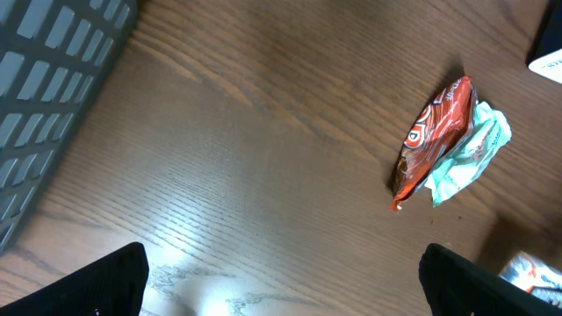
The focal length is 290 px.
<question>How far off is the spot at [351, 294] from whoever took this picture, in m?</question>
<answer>roughly 0.344 meters</answer>
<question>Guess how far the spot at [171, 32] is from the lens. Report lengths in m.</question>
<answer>roughly 0.295 meters</answer>
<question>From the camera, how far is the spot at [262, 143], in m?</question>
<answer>roughly 0.316 meters</answer>
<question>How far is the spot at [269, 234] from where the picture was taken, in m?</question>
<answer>roughly 0.326 meters</answer>
